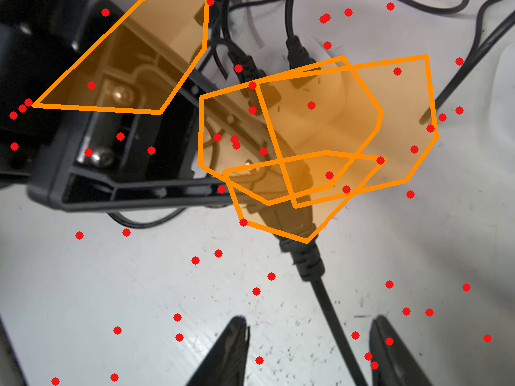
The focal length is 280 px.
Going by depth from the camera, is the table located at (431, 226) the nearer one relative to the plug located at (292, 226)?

nope

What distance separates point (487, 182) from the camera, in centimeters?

17.7 centimetres from the camera.

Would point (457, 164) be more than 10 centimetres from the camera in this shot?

yep

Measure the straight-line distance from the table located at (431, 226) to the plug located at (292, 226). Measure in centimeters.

13.5 centimetres or so.

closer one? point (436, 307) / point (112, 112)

Going with point (112, 112).

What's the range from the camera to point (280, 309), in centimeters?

About 21.5 centimetres from the camera.

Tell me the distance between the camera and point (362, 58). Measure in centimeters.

About 25.8 centimetres from the camera.

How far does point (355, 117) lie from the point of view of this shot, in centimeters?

About 24.0 centimetres from the camera.

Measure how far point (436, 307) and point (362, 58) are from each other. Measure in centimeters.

Estimated: 21.3 centimetres.

